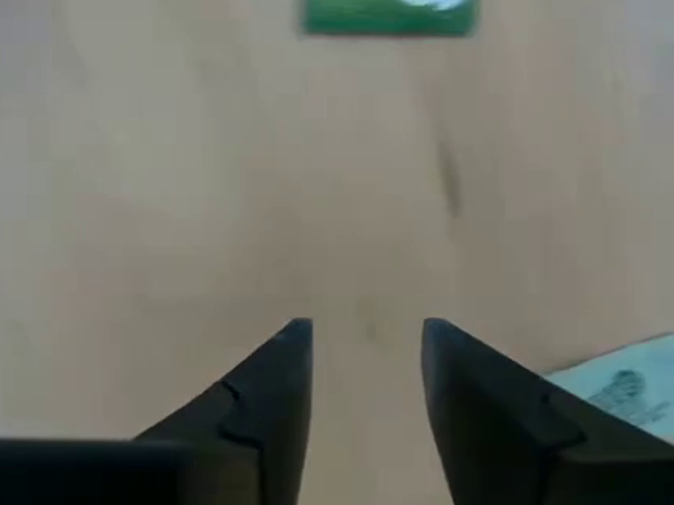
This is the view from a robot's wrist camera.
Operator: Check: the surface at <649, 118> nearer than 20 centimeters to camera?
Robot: Yes.
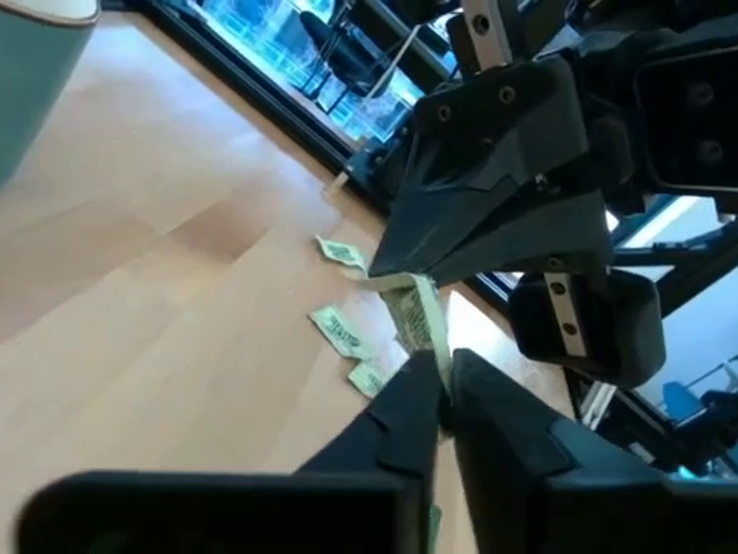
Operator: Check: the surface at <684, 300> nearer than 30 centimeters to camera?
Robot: No.
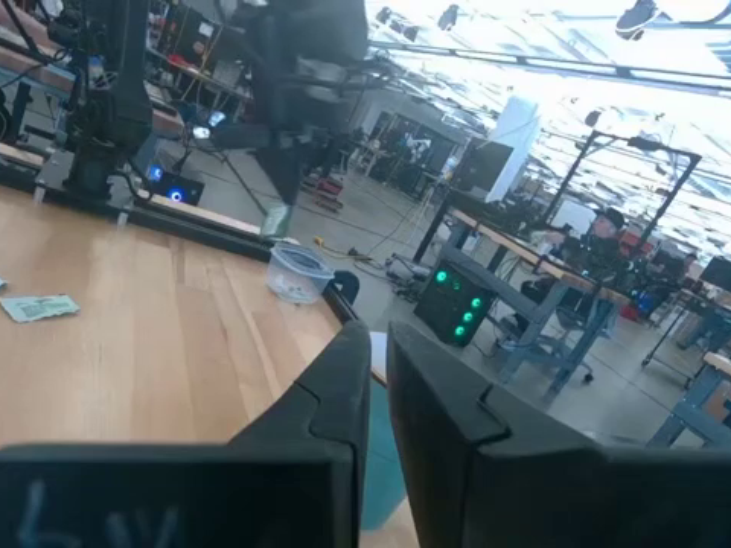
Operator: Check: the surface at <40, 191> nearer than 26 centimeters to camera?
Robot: No.
